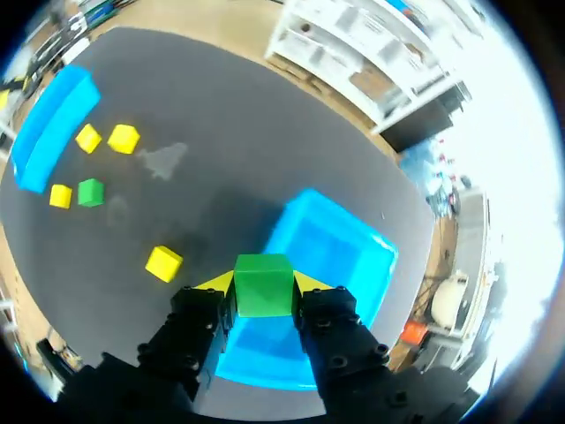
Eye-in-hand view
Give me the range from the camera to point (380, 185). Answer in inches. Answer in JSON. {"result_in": 11.9}
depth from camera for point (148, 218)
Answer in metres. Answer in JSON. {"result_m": 0.203}
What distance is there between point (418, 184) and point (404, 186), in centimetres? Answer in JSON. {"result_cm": 108.5}
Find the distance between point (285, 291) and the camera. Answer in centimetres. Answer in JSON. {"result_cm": 9.8}
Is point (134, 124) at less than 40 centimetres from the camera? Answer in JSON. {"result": true}
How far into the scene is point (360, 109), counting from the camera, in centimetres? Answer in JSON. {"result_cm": 116.9}
